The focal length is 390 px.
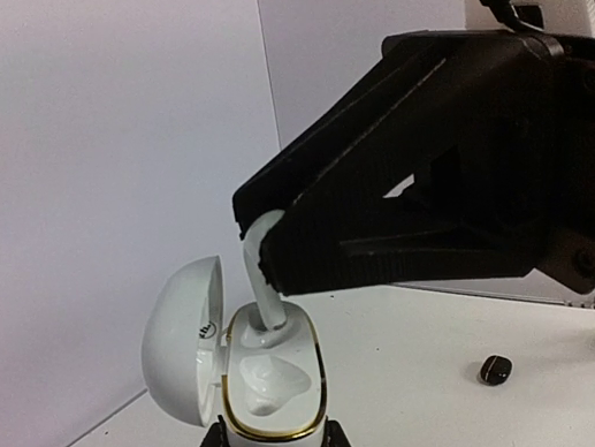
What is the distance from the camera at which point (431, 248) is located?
0.09 metres

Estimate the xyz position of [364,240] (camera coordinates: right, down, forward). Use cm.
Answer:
(1.5, 0.4, 8.9)

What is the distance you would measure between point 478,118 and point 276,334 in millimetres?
67

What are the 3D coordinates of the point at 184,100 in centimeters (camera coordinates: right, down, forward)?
(-20.2, -22.4, 66.9)

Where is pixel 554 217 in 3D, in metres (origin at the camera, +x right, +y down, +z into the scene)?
(0.068, -0.002, 0.089)

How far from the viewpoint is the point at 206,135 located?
72.5 cm

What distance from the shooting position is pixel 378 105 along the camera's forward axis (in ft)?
0.33

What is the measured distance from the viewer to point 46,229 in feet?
1.51

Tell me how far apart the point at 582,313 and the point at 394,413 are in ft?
1.47

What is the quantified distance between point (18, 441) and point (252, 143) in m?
0.73

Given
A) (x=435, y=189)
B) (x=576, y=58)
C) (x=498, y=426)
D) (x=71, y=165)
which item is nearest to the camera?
(x=576, y=58)

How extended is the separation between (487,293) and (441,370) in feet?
0.94

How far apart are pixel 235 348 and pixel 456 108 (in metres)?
0.07

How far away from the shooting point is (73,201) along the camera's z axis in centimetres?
49.7

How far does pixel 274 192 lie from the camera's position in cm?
9.7

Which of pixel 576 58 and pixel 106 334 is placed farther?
pixel 106 334

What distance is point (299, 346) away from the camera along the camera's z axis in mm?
88

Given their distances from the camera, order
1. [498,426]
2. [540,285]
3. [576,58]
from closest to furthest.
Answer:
[576,58] → [498,426] → [540,285]

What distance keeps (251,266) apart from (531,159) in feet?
0.24

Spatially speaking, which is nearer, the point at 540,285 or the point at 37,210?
the point at 37,210

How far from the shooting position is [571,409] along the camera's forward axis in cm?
41.0

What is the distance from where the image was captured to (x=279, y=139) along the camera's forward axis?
93.9 cm
